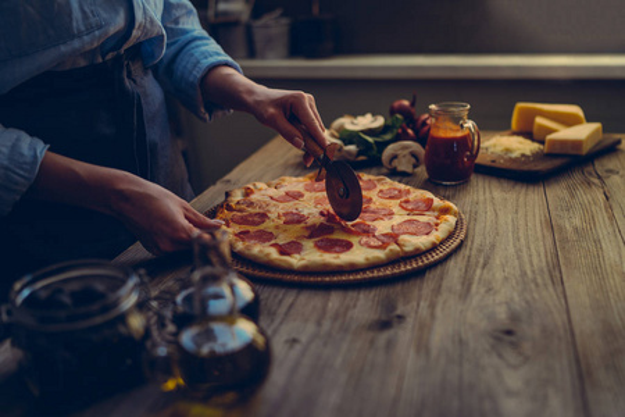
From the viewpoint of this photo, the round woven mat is 1.0m away.
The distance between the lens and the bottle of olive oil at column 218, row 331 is 0.8m.
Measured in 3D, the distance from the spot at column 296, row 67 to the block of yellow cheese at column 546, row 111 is 0.7m.
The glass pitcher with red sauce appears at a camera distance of 1.3m.
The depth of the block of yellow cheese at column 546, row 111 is 1.5m.
